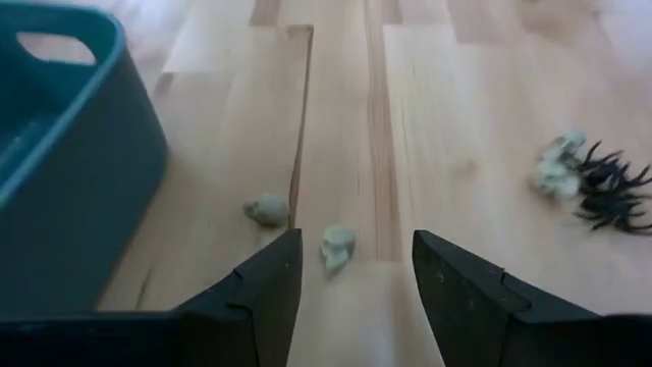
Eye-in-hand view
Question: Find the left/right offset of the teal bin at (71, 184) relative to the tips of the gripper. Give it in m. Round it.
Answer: left: 0.09 meters

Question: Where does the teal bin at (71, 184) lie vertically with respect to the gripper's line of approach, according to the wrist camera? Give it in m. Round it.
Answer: up: 0.02 meters

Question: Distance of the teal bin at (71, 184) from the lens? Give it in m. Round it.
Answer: 0.10 meters

